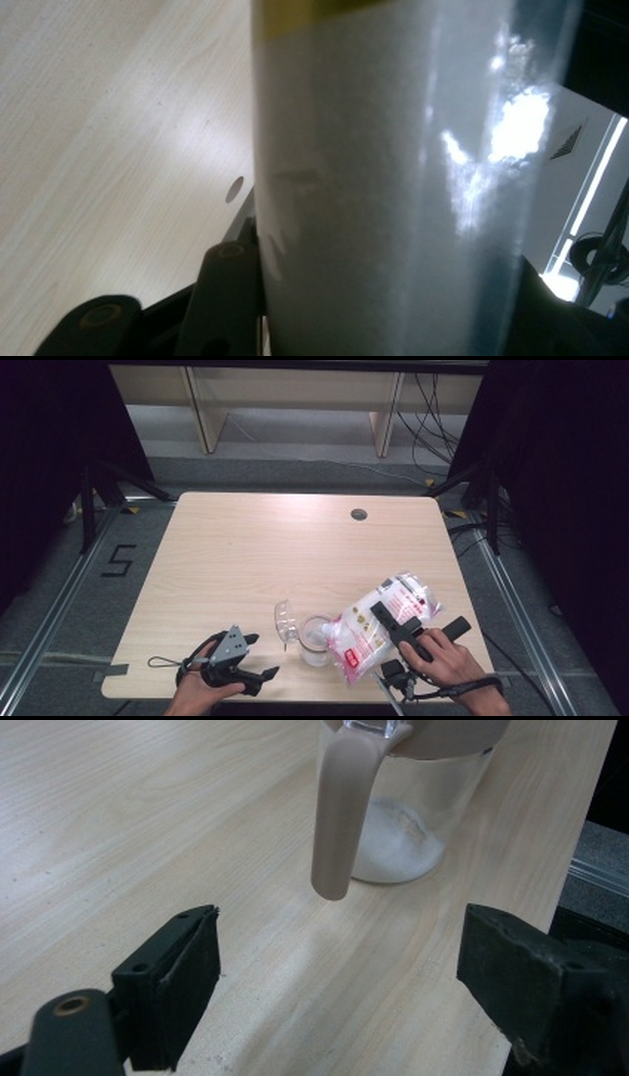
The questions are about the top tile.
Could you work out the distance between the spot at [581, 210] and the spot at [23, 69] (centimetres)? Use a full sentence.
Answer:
The spot at [23, 69] lies at a distance from the spot at [581, 210] of about 295.9 centimetres.
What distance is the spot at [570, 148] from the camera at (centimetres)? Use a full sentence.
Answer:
The spot at [570, 148] sits 242.4 centimetres from the camera.
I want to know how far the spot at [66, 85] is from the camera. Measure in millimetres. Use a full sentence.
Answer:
The z-distance from the camera to the spot at [66, 85] is 176 millimetres.
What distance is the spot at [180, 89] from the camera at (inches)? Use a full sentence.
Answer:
From where the picture was taken, the spot at [180, 89] is about 10.6 inches away.
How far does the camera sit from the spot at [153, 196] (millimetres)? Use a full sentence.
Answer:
The spot at [153, 196] has a depth from the camera of 311 millimetres.
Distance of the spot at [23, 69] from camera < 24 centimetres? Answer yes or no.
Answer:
Yes
